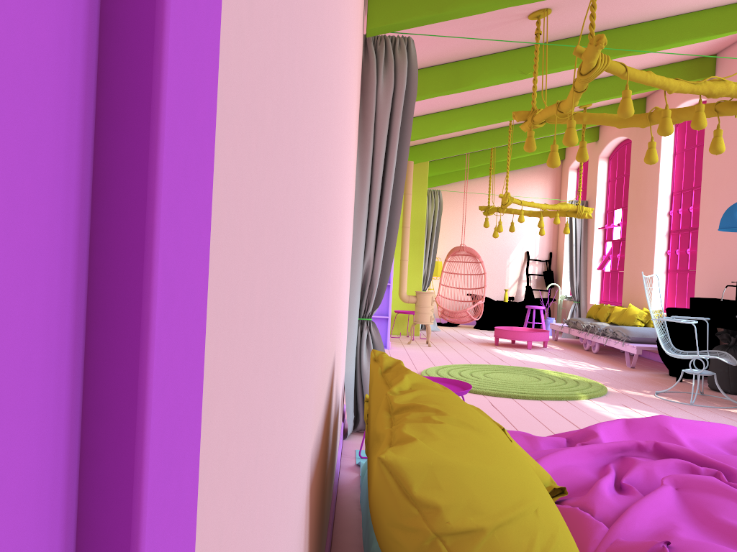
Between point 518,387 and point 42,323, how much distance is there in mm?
6221

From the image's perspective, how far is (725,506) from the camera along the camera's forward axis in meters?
2.03

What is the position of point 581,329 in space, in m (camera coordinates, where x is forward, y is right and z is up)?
(10.27, 3.43, -0.74)

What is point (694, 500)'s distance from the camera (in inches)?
82.4

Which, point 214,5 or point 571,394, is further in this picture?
point 571,394

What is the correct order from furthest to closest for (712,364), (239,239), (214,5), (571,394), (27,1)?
(712,364), (571,394), (239,239), (214,5), (27,1)

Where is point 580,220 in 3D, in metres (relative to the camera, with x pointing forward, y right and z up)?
(12.58, 4.18, 1.24)

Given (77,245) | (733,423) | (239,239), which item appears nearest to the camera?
(77,245)

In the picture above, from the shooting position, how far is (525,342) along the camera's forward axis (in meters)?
11.1

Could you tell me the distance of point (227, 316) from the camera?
0.37 metres

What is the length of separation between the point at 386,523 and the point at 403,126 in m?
3.63

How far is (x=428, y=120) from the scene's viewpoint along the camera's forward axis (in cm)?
819

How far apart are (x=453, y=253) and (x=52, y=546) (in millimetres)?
10805

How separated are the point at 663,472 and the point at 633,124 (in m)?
3.41

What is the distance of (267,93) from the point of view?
468 mm

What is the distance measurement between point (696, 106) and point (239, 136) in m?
4.71

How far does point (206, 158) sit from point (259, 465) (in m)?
0.33

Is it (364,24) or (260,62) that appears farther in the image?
(364,24)

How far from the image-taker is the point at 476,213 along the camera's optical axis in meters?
14.5

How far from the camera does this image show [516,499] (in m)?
1.35

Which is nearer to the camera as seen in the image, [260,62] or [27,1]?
[27,1]

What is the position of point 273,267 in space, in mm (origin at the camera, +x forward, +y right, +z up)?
(552, -82, 14)

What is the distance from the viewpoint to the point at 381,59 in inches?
176
